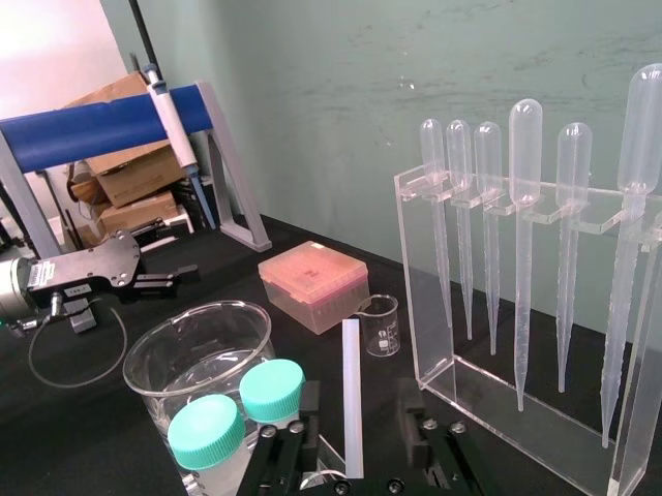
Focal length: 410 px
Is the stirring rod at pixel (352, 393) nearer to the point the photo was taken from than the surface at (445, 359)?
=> Yes
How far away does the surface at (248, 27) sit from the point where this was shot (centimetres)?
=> Somewhere near 109.0 centimetres.
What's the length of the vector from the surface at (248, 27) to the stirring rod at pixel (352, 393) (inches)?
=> 46.1 inches
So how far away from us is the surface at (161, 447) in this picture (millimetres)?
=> It's roughly 335 millimetres from the lens.
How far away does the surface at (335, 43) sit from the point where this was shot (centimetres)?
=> Its depth is about 85.5 centimetres.
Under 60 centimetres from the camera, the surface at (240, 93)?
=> No
